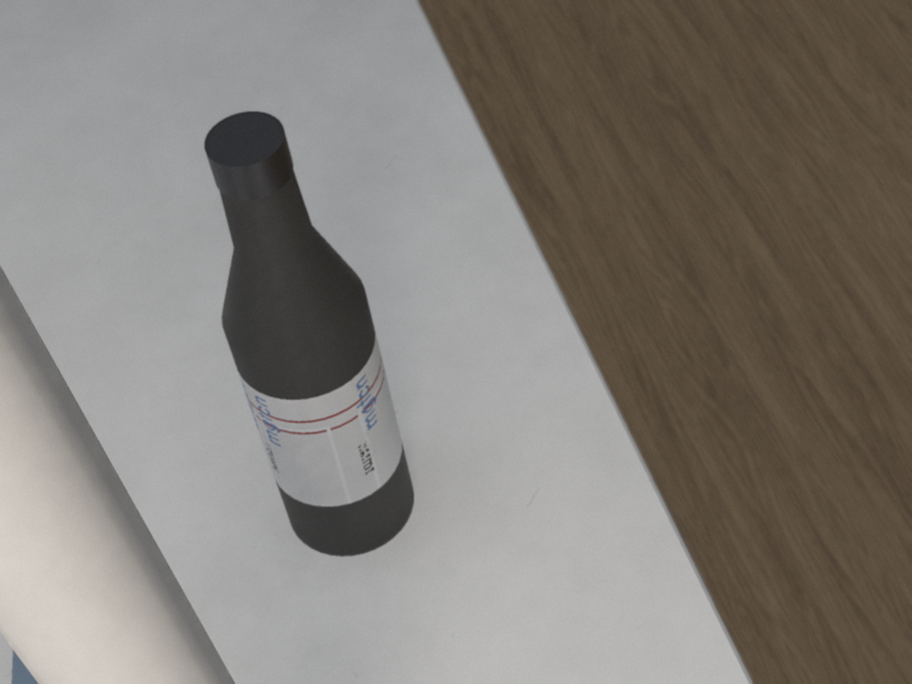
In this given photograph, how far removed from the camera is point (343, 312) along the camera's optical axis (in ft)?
2.176

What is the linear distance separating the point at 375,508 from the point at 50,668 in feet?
1.114

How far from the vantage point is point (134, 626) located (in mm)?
410

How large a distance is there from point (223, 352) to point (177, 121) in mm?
189

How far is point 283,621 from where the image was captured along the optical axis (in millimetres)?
747

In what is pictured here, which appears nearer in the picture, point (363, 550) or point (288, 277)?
point (288, 277)

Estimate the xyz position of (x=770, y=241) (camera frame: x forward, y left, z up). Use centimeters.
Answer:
(209.3, -39.4, 12.6)

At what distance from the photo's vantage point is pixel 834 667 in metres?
1.700

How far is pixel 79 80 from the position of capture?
1017mm

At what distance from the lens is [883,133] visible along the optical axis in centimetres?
219.4

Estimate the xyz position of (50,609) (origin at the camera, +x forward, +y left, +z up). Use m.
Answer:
(0.390, 0.095, -0.062)

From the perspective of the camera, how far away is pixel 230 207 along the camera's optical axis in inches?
24.53

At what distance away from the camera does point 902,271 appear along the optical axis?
6.676 ft

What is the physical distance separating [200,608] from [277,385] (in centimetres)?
14.0

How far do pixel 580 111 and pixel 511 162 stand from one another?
0.133 m

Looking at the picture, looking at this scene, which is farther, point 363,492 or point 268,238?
point 363,492

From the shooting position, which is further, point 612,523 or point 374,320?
point 374,320

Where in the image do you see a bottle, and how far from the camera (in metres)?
(306, 351), 0.660 metres
